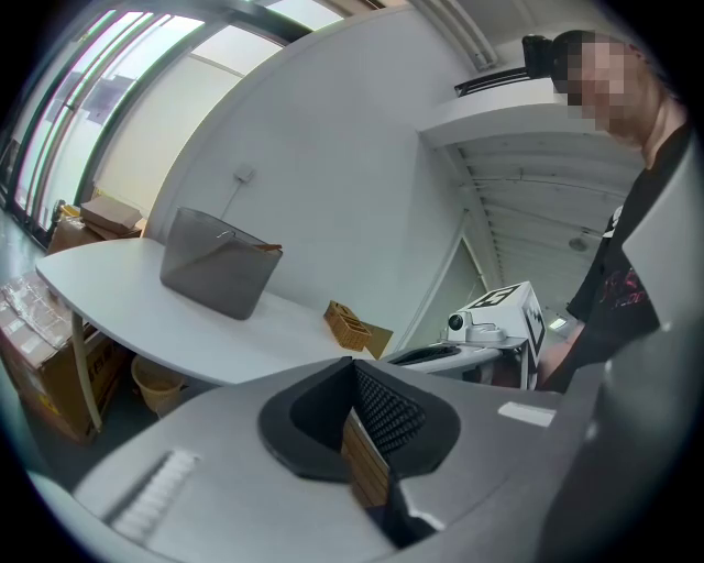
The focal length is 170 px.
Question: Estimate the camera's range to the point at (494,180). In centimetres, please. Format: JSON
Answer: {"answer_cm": 131.9}

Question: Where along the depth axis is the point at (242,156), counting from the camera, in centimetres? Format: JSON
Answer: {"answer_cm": 67.6}

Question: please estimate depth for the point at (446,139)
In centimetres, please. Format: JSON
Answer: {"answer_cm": 104.5}

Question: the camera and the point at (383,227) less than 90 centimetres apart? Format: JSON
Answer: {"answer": false}

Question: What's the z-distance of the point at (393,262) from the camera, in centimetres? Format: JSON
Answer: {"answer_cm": 140.5}

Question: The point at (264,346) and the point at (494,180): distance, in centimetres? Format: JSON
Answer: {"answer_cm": 237.5}

